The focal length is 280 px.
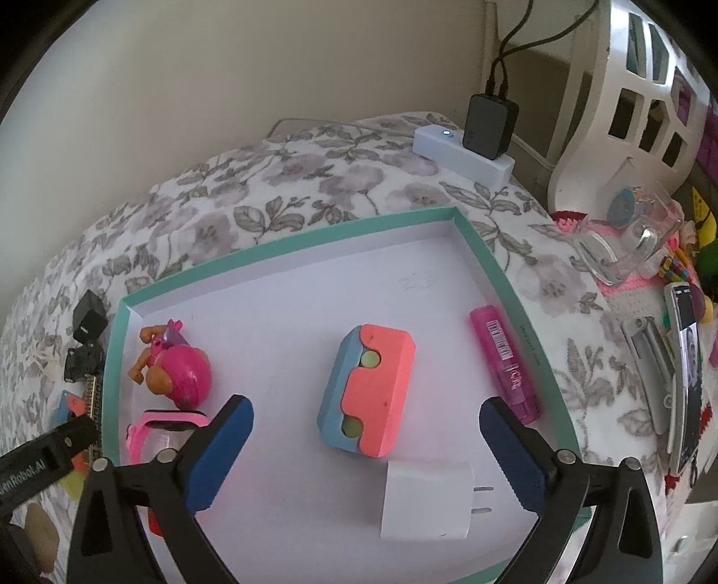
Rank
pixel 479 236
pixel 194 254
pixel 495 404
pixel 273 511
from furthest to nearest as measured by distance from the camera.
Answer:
pixel 194 254, pixel 479 236, pixel 273 511, pixel 495 404

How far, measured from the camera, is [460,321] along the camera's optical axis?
0.582ft

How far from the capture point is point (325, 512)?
0.410 ft

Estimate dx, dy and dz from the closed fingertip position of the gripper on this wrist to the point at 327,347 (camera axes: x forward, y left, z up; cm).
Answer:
(4.5, 2.4, 1.7)

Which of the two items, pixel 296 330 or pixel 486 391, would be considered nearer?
pixel 486 391

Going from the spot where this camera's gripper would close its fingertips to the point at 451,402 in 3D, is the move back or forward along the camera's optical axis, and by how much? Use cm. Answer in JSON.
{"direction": "forward", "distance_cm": 2.3}

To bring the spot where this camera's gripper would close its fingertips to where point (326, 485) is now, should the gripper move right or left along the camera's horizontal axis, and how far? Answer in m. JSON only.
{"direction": "left", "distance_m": 0.022}

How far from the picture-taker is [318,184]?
0.26 m

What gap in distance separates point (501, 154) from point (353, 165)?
168mm

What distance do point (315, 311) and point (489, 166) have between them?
0.23 meters

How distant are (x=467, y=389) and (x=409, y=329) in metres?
0.05

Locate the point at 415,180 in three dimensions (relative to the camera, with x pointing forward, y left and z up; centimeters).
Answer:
(26.0, -5.4, 14.1)

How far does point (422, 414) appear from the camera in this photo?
0.491 ft

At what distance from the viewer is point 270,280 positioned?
20.2cm

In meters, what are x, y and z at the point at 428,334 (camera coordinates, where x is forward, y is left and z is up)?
(0.174, -0.042, -0.012)

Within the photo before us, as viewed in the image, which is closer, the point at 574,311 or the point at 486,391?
the point at 486,391

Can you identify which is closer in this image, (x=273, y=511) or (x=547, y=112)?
(x=273, y=511)

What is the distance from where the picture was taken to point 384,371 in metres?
0.14

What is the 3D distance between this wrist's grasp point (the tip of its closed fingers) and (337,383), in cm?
2.0

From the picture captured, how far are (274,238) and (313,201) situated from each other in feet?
0.18

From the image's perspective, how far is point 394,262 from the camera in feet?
0.67

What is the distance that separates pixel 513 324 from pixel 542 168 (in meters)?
0.29

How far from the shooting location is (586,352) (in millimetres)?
159

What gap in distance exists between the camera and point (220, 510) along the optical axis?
0.12 m

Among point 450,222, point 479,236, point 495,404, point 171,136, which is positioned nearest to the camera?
point 495,404

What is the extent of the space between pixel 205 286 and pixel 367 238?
0.14 metres

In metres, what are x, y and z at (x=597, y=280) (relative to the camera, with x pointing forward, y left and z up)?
(0.193, -0.224, 0.034)
